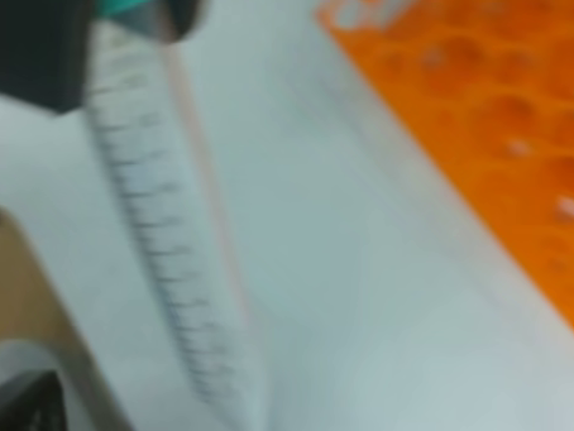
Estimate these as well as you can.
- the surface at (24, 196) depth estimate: 0.48m
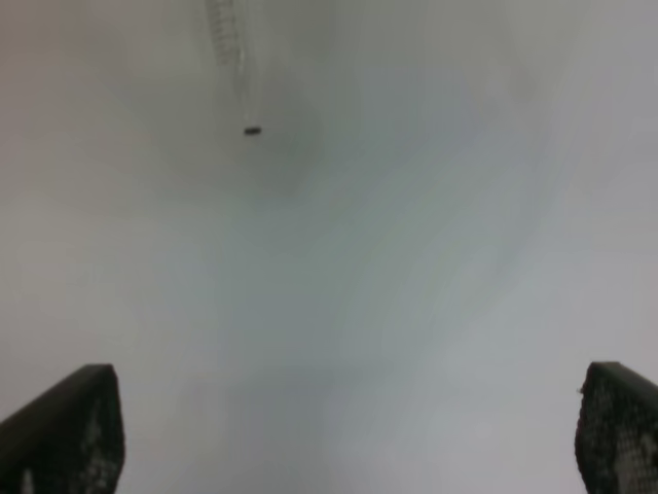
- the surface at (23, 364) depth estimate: 0.30m
